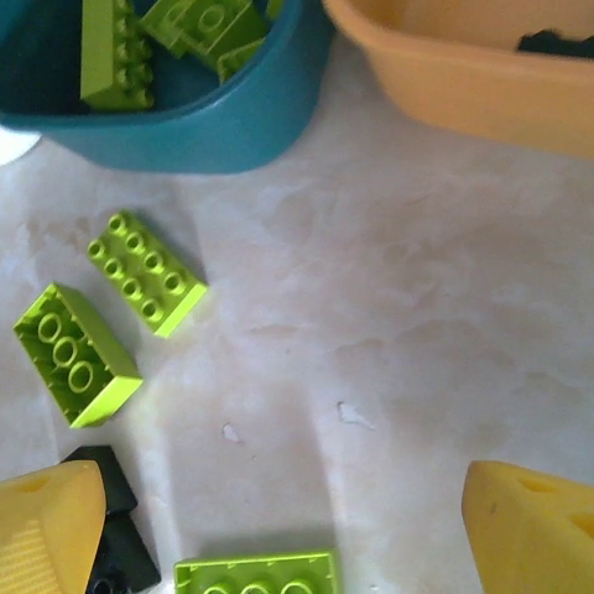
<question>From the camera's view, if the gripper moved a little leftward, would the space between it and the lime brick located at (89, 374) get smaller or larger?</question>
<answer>Smaller</answer>
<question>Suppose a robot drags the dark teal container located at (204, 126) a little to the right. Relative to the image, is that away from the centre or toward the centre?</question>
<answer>Toward the centre</answer>
